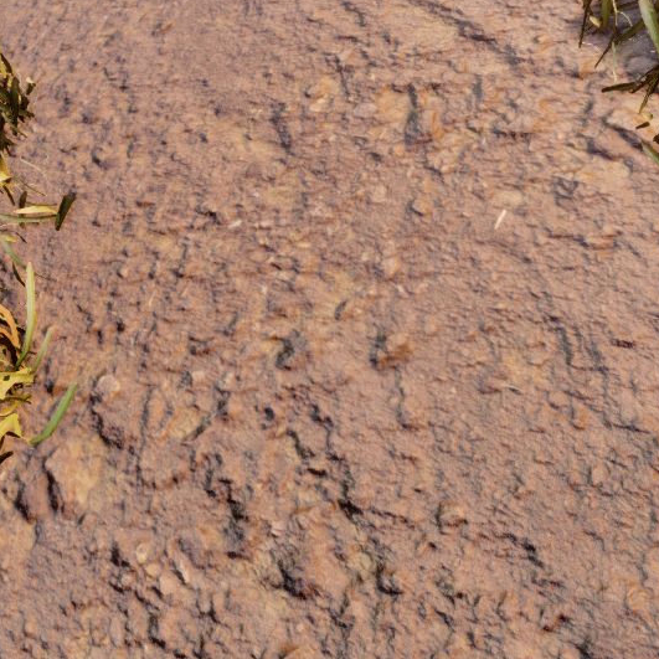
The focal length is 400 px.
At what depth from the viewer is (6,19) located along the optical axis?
571 cm

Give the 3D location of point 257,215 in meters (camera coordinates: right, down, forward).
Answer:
(-0.63, -0.98, 3.41)

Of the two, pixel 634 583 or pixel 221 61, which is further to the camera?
pixel 221 61

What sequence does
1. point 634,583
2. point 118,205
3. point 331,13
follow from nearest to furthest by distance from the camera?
point 634,583, point 118,205, point 331,13

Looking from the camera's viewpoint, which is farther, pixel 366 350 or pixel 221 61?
pixel 221 61

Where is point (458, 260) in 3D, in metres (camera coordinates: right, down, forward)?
(0.94, -0.51, 2.94)

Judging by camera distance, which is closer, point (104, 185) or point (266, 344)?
point (266, 344)

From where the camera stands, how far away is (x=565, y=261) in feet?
9.19

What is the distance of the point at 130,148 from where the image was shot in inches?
160

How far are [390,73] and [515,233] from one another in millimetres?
2094

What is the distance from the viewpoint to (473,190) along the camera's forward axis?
3.15 metres

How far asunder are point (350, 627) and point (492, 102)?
4.08 metres

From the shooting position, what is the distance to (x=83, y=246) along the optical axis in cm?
362

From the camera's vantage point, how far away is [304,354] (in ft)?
9.36

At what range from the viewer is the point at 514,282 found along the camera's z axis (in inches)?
111

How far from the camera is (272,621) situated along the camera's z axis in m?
2.42

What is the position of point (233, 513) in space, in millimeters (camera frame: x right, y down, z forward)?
(-636, 1215, 2599)

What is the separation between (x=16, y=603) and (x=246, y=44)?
5477 mm

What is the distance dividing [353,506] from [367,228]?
6.68ft

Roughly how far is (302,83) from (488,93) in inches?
69.5

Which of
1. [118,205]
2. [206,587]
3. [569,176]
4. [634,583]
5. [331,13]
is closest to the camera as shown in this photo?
[634,583]

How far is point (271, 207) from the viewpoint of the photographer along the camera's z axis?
11.2 feet

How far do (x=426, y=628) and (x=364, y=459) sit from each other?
0.98 metres
